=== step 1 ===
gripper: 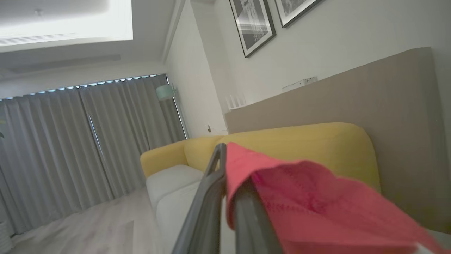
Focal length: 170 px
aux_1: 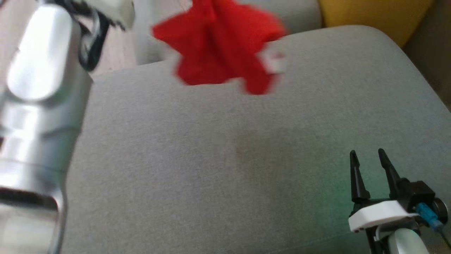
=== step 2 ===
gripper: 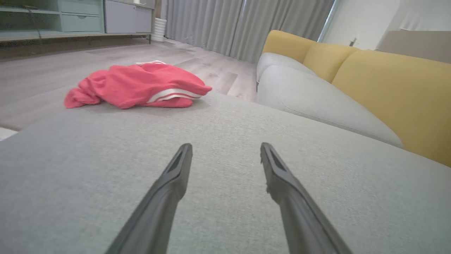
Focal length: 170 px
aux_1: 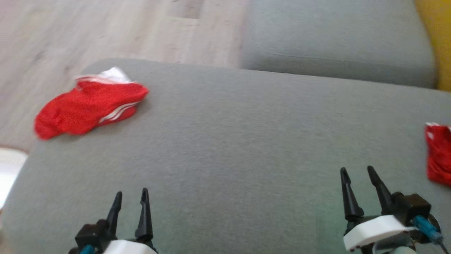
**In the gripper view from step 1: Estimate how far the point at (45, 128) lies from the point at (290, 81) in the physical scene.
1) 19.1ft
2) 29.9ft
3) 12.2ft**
3

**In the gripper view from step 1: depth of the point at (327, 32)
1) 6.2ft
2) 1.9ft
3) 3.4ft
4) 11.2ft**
3

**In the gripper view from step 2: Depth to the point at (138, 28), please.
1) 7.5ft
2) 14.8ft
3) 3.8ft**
1

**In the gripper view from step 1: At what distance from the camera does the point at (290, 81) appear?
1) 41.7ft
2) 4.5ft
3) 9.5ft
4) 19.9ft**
2

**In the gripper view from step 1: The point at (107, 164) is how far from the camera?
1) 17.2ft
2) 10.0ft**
2

